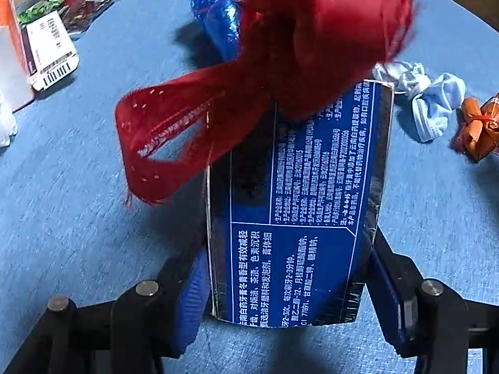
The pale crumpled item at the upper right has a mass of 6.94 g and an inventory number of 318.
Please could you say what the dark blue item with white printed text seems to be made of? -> It seems to be made of thin printed cardboard.
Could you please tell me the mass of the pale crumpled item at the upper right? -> The pale crumpled item has a mass of 6.94 g.
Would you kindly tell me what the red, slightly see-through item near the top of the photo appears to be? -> It appears to be a red ribbon or strip of sheer fabric.
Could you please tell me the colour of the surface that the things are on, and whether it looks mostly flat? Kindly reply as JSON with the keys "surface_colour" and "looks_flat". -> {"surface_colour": "blue", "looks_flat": true}
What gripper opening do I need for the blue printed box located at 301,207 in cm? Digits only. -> 5.5
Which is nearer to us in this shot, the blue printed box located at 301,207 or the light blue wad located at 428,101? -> blue printed box
